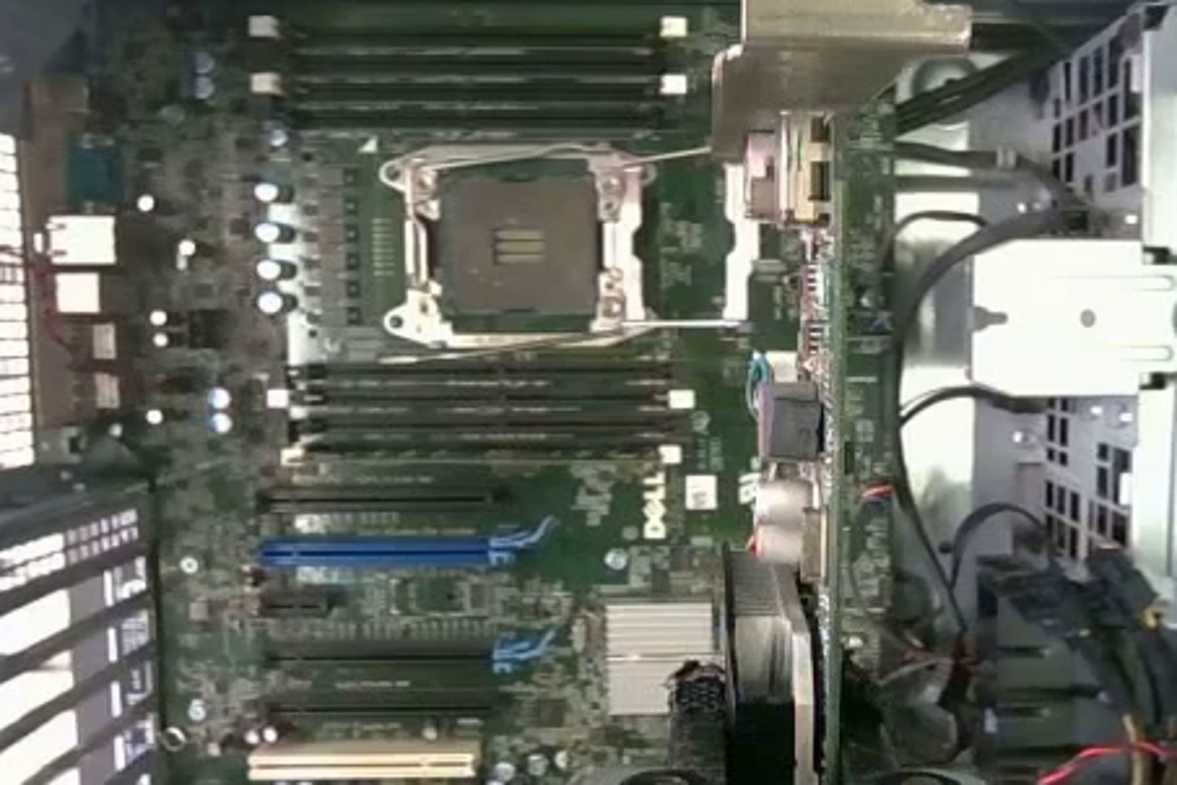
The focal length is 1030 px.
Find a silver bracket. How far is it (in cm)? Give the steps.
Location: (835, 19)
Edge pixels: (741, 27), (970, 27)
Size in pixels = 970 − 741 = 229 px
True size ≈ 2.5 cm
Depth = focal length × true size ÷ size in pixels = 1030 × 2.5 ÷ 229 = 11.2 cm
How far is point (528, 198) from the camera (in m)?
0.383
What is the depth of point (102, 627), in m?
0.358
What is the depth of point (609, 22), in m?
0.379
